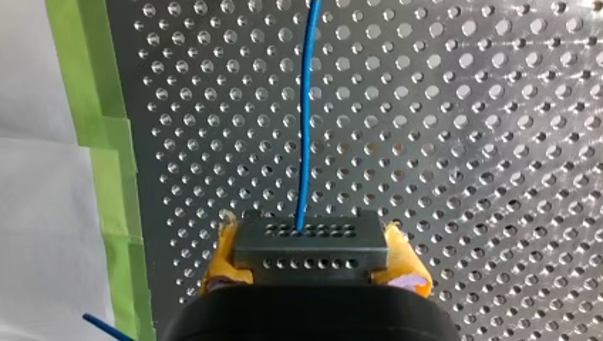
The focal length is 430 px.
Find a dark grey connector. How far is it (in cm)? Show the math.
Position in the image: (309, 250)
Opposite edges: (233, 247), (386, 247)
Size in the image = 386 - 233 = 153 px
Real size ~ 4.1 cm
Depth = focal length * real size / size in the image = 430 * 4.1 / 153 = 11.5 cm
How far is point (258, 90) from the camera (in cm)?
31.3
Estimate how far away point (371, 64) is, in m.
0.292
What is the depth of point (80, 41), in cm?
32.8
